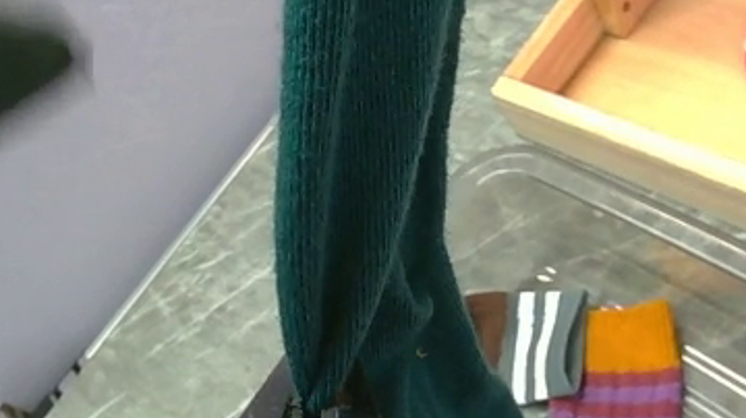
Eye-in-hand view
Input: Would the hand remain short of the sock located at column 630, row 400 following a 7.4 cm forward move along its axis? Write 1 for yes and 0 for no.
Output: 1
Input: Should you shift left or right to be lined up with the sock located at column 630, row 400? Reply in plain English.
Output: Right, as far as I can tell.
